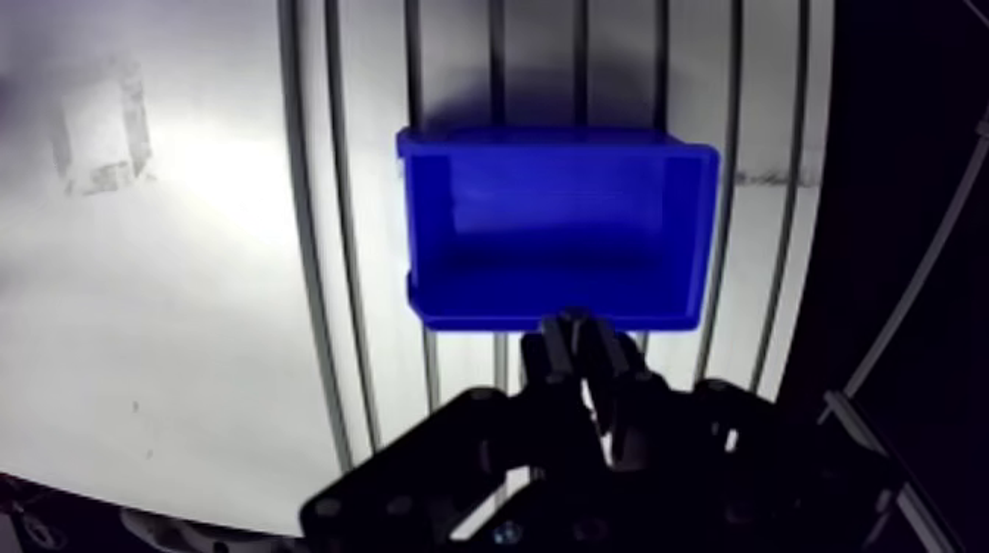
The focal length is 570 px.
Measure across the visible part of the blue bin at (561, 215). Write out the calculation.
Real span ≈ 16.6 cm
Edge pixels: (409, 229), (711, 229)
Span in pixels = 711 - 409 = 302 px
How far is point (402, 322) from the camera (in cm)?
38.9
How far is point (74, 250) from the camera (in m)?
0.367
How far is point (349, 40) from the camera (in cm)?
31.5
